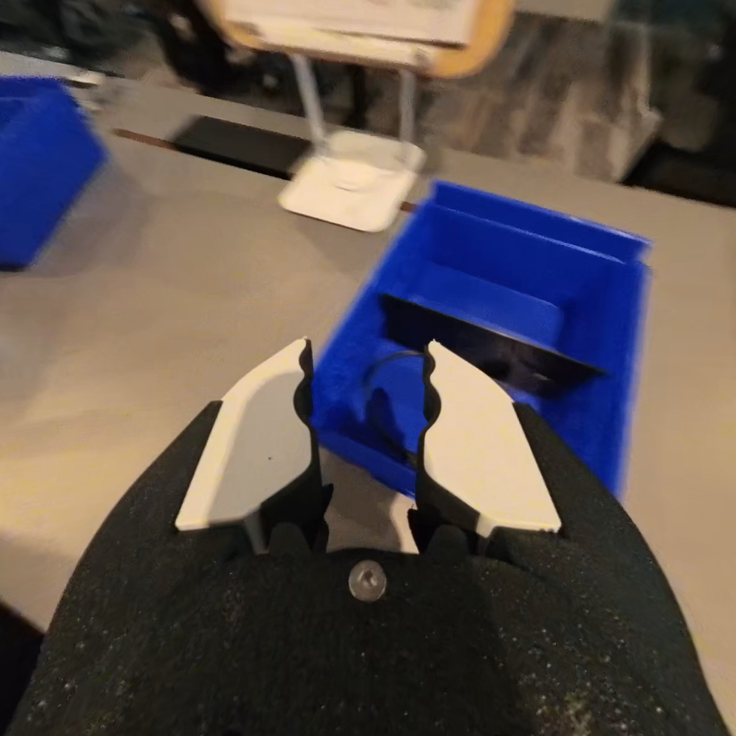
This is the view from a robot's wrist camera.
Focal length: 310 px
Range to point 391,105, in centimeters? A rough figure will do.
194 centimeters
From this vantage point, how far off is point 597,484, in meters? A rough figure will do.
0.07 meters
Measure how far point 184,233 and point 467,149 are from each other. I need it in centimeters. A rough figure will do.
183 centimeters
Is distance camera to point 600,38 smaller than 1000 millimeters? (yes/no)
No
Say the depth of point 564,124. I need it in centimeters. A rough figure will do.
182 centimeters
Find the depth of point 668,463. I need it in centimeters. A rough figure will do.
29 centimeters
